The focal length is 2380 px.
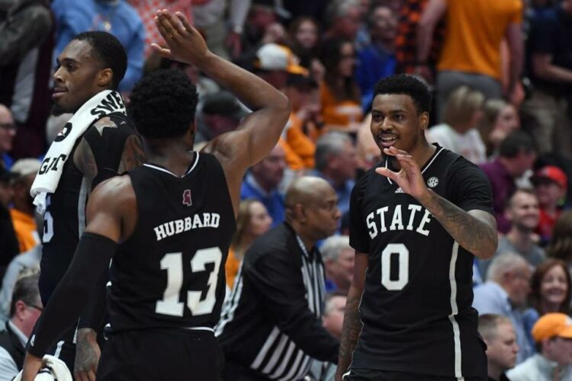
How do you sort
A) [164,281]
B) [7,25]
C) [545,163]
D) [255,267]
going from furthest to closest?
[545,163] → [7,25] → [255,267] → [164,281]

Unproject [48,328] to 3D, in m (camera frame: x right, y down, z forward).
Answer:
(-0.85, 0.50, 8.55)

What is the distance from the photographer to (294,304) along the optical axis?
1312 cm

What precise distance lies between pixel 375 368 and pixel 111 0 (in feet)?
31.8

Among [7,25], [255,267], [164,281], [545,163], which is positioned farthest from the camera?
[545,163]

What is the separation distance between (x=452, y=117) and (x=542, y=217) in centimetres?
131

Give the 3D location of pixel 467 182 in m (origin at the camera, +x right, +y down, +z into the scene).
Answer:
(0.73, -0.03, 9.65)

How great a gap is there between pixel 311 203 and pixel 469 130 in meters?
8.90

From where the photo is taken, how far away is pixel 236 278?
13.8m

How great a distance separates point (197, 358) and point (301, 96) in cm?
1424

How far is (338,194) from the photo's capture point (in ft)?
67.5

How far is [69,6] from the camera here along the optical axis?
62.2ft

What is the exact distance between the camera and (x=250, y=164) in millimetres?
9484

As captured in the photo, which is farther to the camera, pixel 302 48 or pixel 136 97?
pixel 302 48

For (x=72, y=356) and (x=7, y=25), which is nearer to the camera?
(x=72, y=356)

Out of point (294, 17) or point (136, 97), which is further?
point (294, 17)

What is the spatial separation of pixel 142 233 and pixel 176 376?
60cm

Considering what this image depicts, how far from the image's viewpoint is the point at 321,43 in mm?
25594

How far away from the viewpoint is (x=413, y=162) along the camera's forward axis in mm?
9008

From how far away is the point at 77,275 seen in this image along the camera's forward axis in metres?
8.49

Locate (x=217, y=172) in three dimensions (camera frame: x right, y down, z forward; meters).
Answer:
(-0.26, -0.07, 9.15)

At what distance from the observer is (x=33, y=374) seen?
8742mm

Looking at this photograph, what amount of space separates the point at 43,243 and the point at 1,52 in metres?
8.00
